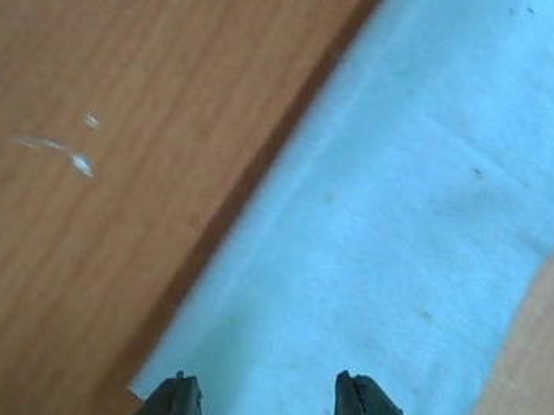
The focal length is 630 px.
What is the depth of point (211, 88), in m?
0.143
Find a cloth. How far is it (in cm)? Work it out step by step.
Location: (390, 243)
Opposite edges: (298, 125), (534, 275)
Span in pixels = sqrt((534 - 298)^2 + (275 - 125)^2) = 280 px
Physical span: about 6.4 cm
Depth = focal length * physical span / span in pixels = 630 * 6.4 / 280 = 14.4 cm
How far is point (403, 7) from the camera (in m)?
0.152
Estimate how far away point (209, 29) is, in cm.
14.5
